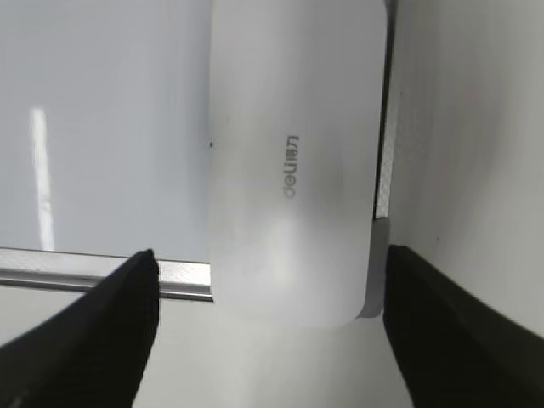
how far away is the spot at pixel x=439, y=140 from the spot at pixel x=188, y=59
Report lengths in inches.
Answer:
4.5 inches
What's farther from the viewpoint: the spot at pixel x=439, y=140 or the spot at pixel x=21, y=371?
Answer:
The spot at pixel x=439, y=140
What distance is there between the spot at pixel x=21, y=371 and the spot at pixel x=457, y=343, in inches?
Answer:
2.9 inches
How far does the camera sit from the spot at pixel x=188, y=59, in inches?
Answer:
7.1 inches
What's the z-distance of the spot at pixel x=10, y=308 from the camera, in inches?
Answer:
8.6 inches
